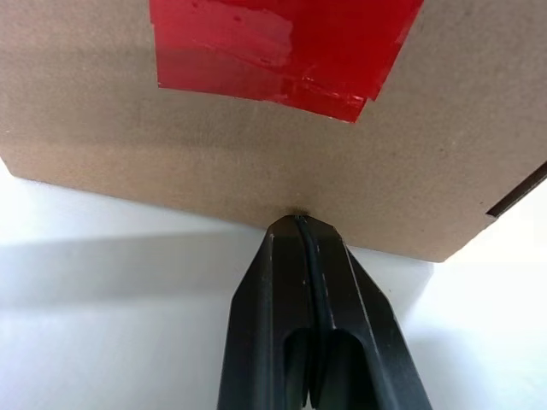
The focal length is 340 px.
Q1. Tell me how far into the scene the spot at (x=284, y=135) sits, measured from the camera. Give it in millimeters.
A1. 73 mm

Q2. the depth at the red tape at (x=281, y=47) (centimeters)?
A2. 5.9 cm

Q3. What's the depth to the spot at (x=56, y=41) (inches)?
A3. 2.6 in

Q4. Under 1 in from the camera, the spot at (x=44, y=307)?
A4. no

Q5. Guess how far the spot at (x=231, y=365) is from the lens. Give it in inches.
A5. 2.1 in

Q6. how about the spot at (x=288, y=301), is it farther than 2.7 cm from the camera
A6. yes

